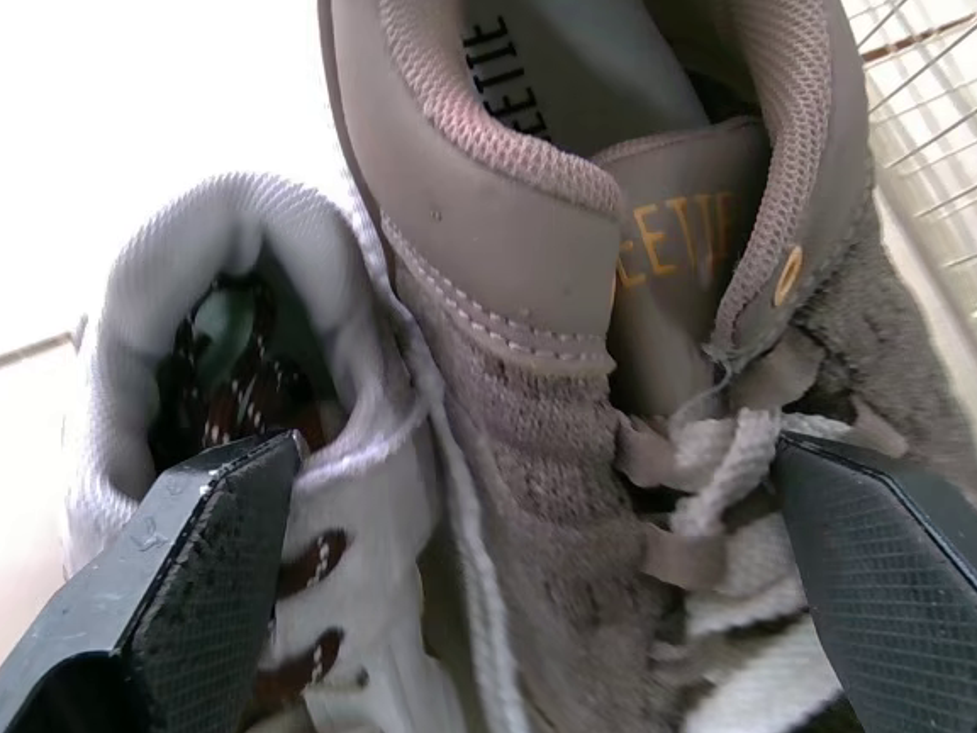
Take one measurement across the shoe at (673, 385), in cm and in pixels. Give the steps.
Real span ≈ 7.4 cm
Edges: (457, 439), (921, 324)
Span in pixels = √((921 − 457)² + (439 − 324)²) = 478 px
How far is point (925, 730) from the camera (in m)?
0.065
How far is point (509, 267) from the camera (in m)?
0.081
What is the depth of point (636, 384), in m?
0.092
